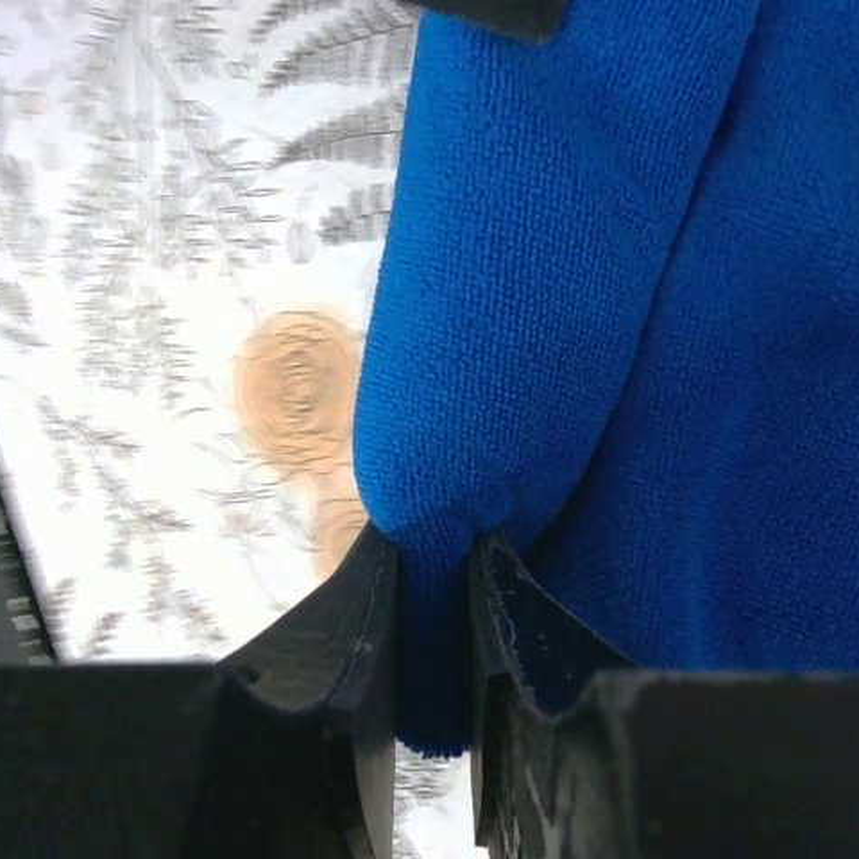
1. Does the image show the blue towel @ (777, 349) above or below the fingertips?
above
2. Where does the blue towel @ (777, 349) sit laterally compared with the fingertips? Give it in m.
0.060 meters to the right
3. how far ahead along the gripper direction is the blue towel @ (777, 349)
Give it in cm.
1.7 centimeters
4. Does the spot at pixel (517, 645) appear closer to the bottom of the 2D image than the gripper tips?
yes
